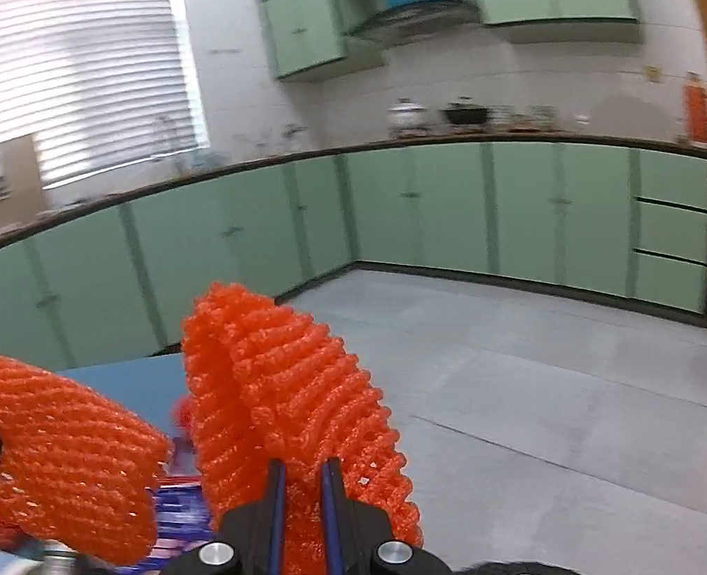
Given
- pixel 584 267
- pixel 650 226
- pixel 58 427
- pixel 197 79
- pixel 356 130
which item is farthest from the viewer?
pixel 356 130

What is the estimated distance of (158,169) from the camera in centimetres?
222.1

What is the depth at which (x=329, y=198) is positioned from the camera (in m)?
2.547

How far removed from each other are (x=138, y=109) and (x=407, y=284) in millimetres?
1837

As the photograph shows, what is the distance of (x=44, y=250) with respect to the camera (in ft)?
4.413

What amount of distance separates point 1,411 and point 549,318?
1.938 m

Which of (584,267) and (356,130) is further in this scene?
(356,130)

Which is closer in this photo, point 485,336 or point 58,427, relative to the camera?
point 58,427

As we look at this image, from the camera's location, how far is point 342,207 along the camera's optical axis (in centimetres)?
264.4

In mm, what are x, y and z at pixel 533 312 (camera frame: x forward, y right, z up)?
(1843, 829, -89)

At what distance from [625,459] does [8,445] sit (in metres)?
1.230

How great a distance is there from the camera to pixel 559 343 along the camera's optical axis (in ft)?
5.065

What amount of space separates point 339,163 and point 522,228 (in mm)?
1175

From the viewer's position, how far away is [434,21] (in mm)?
2115

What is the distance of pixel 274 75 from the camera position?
279.2 centimetres

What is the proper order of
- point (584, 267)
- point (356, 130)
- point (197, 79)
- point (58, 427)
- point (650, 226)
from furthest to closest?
point (356, 130) > point (197, 79) > point (584, 267) > point (650, 226) > point (58, 427)

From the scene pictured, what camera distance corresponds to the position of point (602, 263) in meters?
1.771

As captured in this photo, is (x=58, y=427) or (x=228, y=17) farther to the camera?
(x=228, y=17)

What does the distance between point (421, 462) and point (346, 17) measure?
2.586m

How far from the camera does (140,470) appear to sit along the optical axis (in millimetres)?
141

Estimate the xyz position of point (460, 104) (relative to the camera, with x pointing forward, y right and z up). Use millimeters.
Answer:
(2143, 593, 1012)

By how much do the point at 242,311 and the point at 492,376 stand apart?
136.8cm

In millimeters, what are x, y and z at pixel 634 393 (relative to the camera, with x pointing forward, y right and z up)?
(1162, 939, -298)
